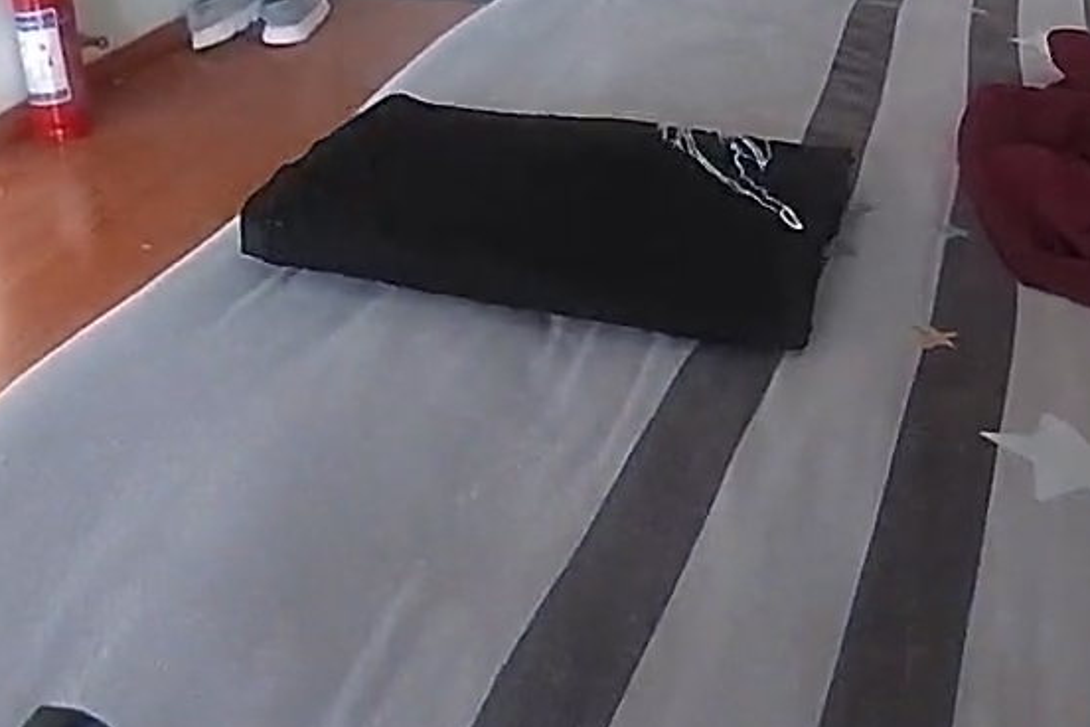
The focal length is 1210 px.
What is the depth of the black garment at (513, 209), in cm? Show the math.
True size: about 28.5 cm
Endpoints: (273, 177), (825, 252)
Apparent size = sqrt((825 - 273)^2 + (252 - 177)^2) = 557 px
Depth = focal length * true size / apparent size = 1210 * 28.5 / 557 = 61.9 cm
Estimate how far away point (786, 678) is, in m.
0.368
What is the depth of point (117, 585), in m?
0.393
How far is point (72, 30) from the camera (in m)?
1.908
